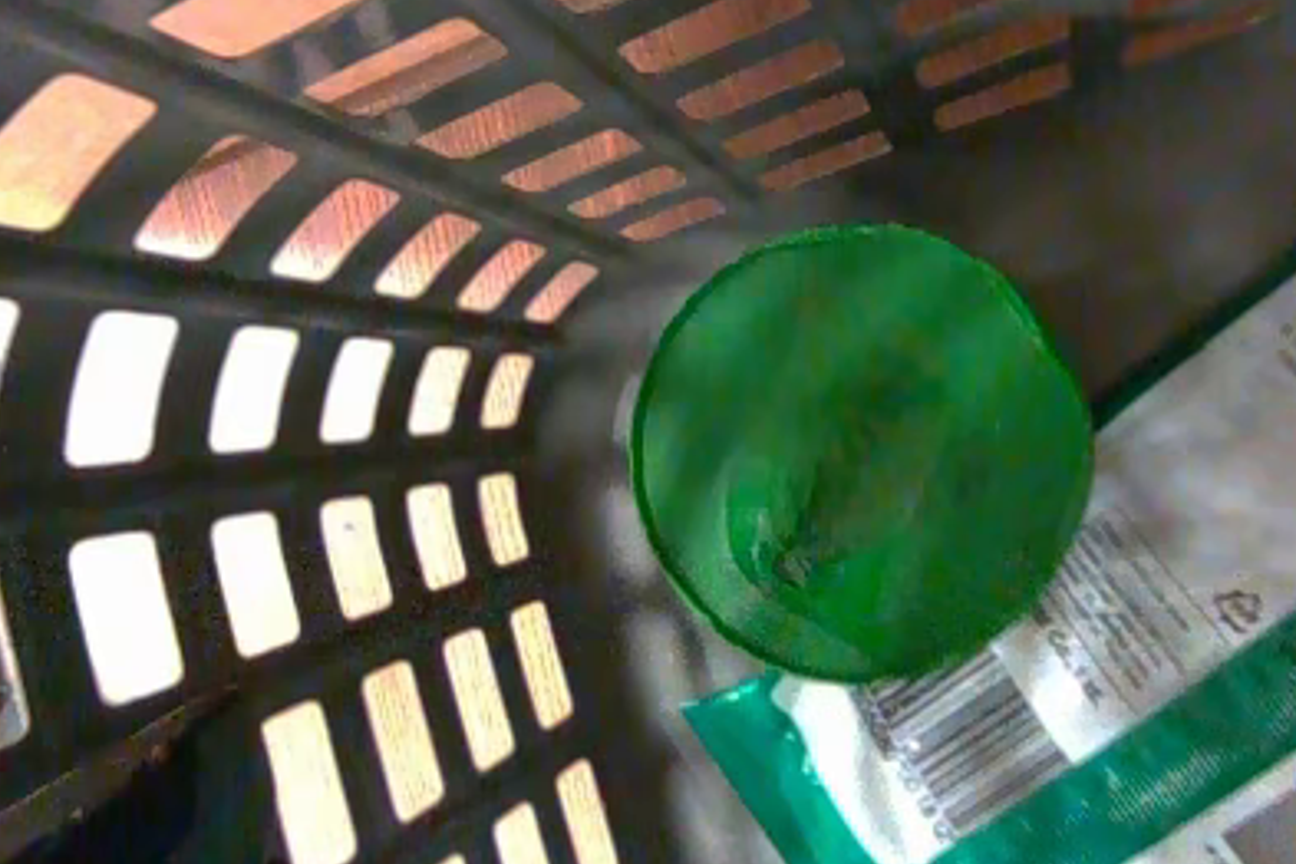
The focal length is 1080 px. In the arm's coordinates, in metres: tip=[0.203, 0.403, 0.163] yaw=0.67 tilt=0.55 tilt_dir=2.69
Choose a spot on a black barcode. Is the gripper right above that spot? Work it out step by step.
Black barcode: pixel (974, 753)
Going straight down, the gripper lands at: (867, 619)
Offset right in the picture ≈ 0.010 m
Offset up in the picture ≈ -0.039 m
Picture right, in the arm's axes = (cos(yaw), sin(yaw)) = (cos(0.67), sin(0.67)) = (0.784, 0.621)
Picture up, in the arm's axes = (-sin(yaw), cos(yaw)) = (-0.621, 0.784)
Move = offset right · picture right + offset up · picture up = 0.010 · (0.784, 0.621) + (-0.039) · (-0.621, 0.784) = (0.032, -0.024) m
Target = tip + move = (0.203, 0.403) + (0.032, -0.024) = (0.235, 0.379) m
Distance to move = √(0.032² + (-0.024)²) = 0.040 m
Lined up (within 0.02 m)? 0.040 ≥ 0.02, so no
